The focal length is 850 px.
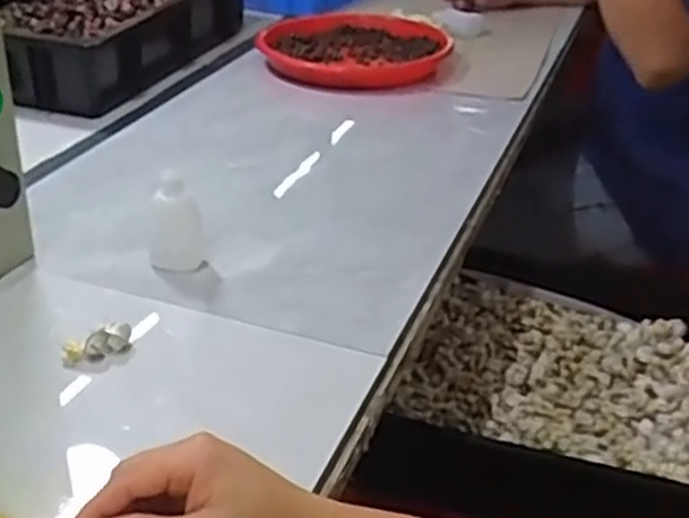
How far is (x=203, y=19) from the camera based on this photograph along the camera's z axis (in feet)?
4.073

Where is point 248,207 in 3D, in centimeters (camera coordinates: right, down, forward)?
(-8.9, -4.7, 78.3)

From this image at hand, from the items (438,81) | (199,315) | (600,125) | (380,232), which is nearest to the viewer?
(199,315)

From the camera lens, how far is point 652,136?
1222 millimetres

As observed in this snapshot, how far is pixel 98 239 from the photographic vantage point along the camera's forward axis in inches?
28.22

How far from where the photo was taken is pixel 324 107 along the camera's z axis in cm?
103.1

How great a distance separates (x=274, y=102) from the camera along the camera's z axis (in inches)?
41.41

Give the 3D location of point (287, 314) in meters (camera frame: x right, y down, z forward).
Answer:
(-0.042, 0.041, 0.629)

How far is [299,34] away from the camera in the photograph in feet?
3.971

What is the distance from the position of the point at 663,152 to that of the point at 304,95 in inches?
20.67

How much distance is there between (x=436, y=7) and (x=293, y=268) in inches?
32.56

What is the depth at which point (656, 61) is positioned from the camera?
105.4cm

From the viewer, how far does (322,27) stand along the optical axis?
122.7 cm

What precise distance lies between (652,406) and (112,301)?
22.07 inches

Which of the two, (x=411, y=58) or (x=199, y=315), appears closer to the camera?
(x=199, y=315)

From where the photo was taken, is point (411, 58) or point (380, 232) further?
point (411, 58)

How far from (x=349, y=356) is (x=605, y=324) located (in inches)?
18.37

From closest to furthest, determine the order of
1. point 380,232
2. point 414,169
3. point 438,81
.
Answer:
point 380,232, point 414,169, point 438,81

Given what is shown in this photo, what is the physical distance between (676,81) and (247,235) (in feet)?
2.105

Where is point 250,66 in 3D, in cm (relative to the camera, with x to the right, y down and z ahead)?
(-12.4, -25.4, 113.4)

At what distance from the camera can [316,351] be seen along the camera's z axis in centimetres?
60.5

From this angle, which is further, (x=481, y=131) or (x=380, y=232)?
(x=481, y=131)

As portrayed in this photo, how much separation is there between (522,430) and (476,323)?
164 mm
